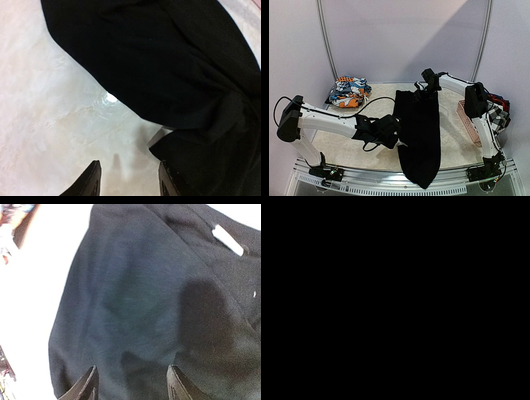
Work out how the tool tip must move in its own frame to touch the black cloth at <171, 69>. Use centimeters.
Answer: Move 5 centimetres right, 5 centimetres up and 10 centimetres forward.
